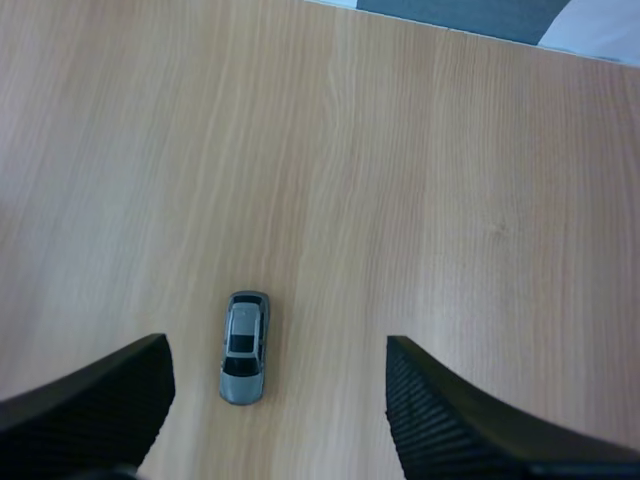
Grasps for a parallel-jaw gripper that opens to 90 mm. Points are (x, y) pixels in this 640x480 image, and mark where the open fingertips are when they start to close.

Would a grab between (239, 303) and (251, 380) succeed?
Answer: No

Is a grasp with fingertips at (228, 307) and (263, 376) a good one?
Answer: No

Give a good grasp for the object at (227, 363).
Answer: [[207, 342], [283, 347]]

